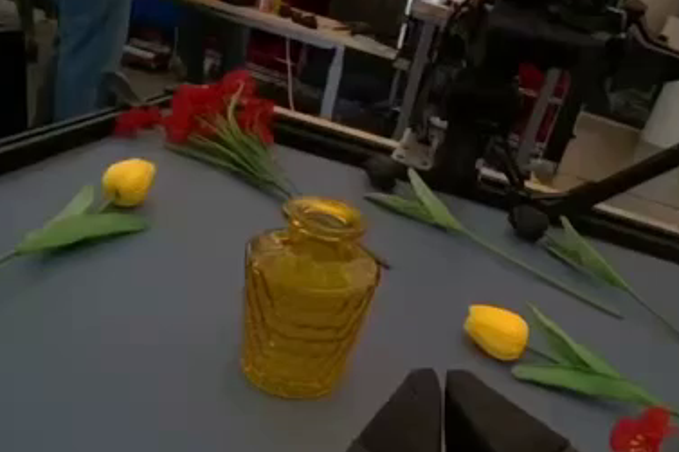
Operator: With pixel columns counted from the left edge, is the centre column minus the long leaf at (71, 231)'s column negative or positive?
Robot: positive
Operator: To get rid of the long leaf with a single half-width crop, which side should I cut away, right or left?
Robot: left
